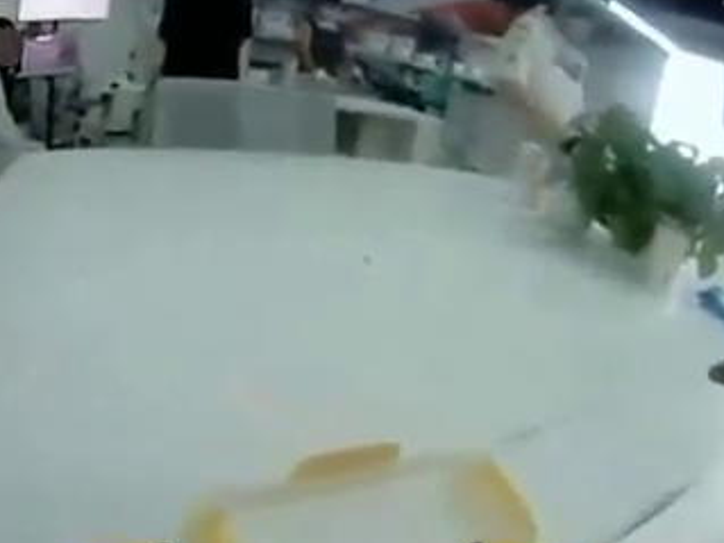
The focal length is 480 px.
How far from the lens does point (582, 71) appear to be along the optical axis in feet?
4.922

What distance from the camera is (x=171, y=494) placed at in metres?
0.220

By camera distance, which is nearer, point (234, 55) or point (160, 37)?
point (160, 37)

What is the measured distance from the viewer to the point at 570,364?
437 mm

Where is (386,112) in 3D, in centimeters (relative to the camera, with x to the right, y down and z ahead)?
(17.3, -103.8, 303.0)

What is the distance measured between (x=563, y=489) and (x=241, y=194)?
606 mm

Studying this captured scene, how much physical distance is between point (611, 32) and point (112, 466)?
5935 millimetres

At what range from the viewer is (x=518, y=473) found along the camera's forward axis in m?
0.288

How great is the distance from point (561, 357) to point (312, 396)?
265 millimetres

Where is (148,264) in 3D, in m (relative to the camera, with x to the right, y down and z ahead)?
(-0.215, -0.010, 0.454)

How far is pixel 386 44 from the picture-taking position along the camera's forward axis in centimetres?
410.1

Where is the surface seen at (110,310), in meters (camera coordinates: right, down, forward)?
(-0.212, 0.029, 0.367)

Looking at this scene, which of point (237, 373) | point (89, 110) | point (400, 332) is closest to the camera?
point (237, 373)

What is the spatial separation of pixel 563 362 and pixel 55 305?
1.559 ft

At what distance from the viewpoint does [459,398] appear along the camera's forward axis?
35.3 cm

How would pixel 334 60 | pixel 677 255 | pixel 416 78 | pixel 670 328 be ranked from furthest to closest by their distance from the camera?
1. pixel 416 78
2. pixel 334 60
3. pixel 677 255
4. pixel 670 328

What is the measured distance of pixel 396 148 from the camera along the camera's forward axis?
10.123ft

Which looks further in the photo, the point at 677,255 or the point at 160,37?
the point at 160,37

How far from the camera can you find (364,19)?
397.2 centimetres

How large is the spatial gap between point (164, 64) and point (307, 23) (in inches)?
76.24

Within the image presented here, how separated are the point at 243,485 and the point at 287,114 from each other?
0.950 meters

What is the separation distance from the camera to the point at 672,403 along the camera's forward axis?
40.9cm

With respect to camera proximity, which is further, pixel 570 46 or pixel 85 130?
pixel 85 130
